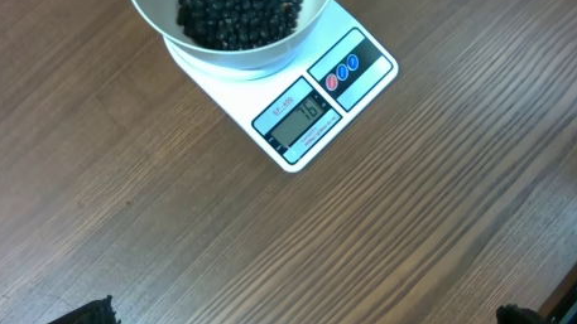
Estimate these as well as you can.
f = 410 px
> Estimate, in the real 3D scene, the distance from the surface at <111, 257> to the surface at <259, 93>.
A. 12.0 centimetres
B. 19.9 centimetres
B. 19.9 centimetres
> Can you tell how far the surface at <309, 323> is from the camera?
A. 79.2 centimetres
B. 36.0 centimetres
B. 36.0 centimetres
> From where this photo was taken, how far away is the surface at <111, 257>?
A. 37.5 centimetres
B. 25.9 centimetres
A. 37.5 centimetres
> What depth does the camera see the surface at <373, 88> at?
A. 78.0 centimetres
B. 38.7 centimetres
B. 38.7 centimetres
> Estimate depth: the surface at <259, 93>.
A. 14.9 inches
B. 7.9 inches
A. 14.9 inches
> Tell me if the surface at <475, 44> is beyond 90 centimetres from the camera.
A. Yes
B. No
B. No
